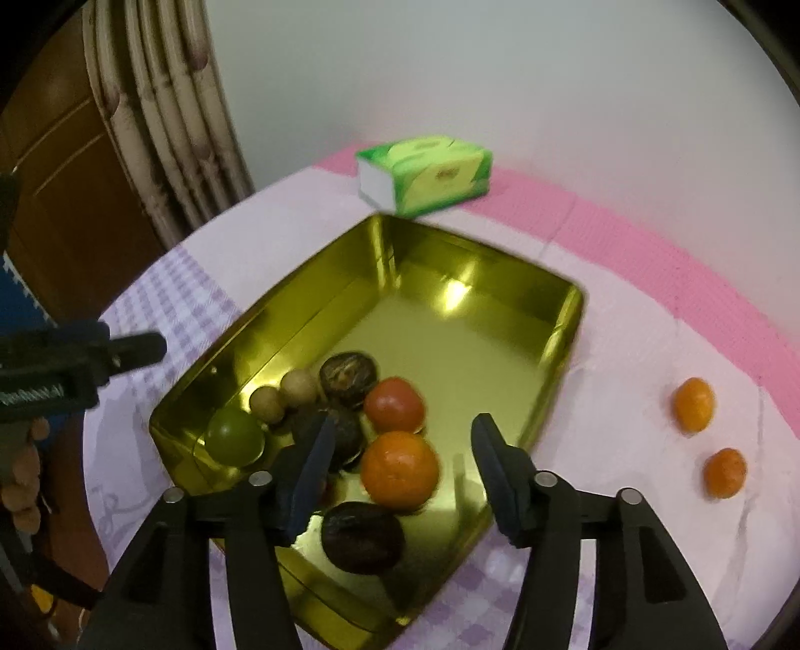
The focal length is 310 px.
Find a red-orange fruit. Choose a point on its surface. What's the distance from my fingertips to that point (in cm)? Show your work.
Where the fingertips would meet: pixel (404, 424), depth ≈ 12.9 cm
Red-orange fruit: pixel (394, 405), depth ≈ 15.8 cm
Ahead = object depth - fingertip depth = 15.8 - 12.9 = 2.9 cm
Right of the fingertips ≈ -0.5 cm
Down from the fingertips ≈ -0.2 cm
Distance = √(ahead² + right² + down²) = √(2.9² + (-0.5)² + (-0.2)²) = 2.9 cm
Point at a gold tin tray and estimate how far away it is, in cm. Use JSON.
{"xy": [565, 320], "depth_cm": 19.2}
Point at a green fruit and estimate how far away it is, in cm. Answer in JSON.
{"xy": [234, 438], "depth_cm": 14.7}
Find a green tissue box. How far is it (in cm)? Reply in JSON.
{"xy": [425, 175], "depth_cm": 28.2}
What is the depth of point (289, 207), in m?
0.360
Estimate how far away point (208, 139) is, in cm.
73.6
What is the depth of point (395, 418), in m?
0.157
